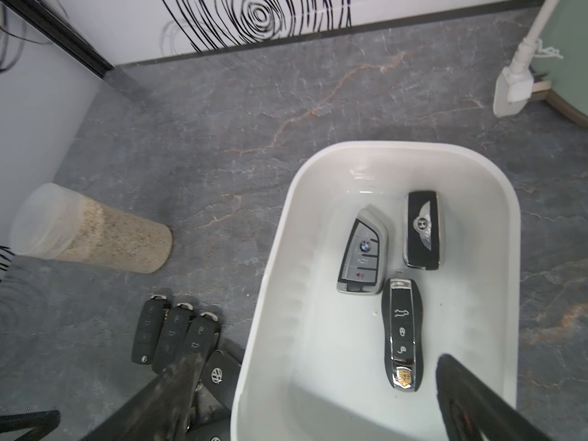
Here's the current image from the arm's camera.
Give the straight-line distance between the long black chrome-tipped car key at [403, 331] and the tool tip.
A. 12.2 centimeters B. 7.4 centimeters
A
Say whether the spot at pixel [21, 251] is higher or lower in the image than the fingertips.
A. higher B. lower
A
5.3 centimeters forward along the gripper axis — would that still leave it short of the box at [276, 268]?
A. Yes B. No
A
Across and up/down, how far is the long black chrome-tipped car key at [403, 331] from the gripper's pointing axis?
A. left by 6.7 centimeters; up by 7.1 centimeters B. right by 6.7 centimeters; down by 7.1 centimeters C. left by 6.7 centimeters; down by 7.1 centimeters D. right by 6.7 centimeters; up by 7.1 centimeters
B
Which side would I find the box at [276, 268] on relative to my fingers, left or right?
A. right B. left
B
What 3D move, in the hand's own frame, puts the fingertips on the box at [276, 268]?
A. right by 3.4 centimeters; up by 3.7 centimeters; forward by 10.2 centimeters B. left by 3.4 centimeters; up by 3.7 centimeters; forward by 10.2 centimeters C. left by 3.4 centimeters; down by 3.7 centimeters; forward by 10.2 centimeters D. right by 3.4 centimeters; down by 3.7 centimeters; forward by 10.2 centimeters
C
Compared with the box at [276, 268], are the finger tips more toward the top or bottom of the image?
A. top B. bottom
B
